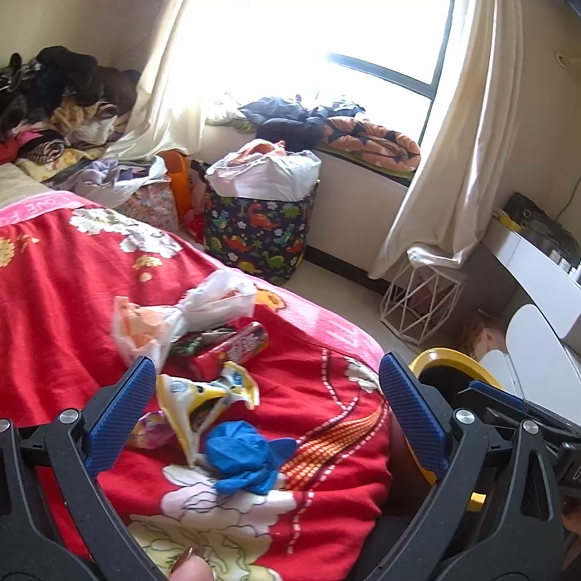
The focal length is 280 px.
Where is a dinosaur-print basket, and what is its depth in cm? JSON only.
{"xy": [260, 237], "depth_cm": 118.9}
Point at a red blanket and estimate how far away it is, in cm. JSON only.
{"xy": [44, 309], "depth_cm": 23.4}
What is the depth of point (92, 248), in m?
0.375
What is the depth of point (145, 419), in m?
0.184
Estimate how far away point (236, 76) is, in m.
1.514
